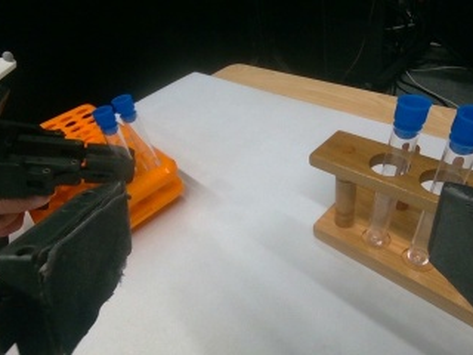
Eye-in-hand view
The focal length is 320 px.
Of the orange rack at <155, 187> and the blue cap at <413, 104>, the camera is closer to the blue cap.
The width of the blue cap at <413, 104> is 0.6 in.
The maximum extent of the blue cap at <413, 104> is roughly 0.9 in.
